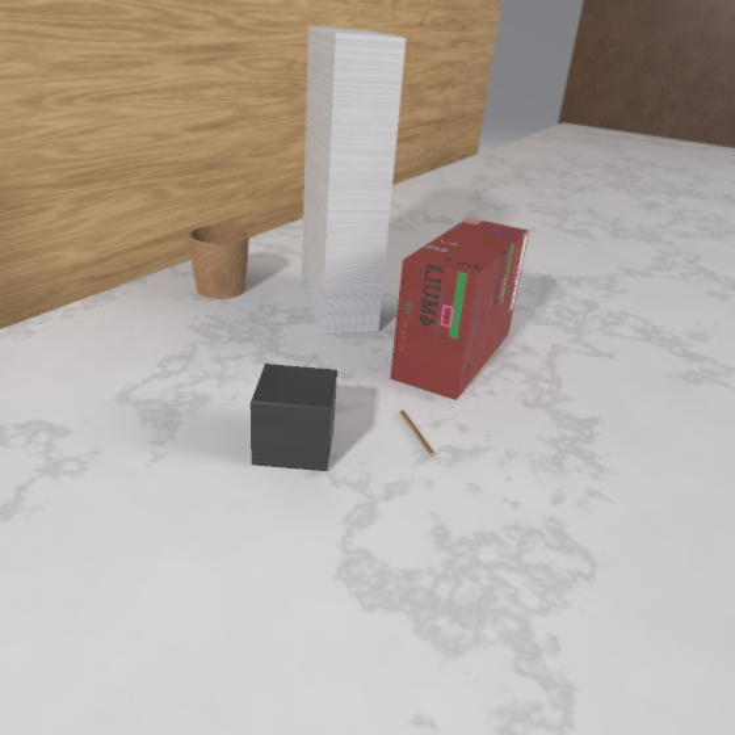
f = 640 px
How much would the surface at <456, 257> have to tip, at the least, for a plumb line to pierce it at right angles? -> 0 deg
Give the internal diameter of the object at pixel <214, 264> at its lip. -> 4 centimetres
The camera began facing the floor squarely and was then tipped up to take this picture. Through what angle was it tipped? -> 61 deg
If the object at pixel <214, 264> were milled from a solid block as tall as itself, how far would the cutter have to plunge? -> 4 centimetres
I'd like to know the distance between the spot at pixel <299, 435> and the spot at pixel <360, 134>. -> 20 centimetres
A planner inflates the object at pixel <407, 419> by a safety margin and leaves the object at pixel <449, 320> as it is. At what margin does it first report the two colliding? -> 3 centimetres
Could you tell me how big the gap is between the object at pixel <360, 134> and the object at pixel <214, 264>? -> 4 centimetres
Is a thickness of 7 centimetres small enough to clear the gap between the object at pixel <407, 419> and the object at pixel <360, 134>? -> yes
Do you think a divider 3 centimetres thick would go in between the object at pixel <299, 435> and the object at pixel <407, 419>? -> yes
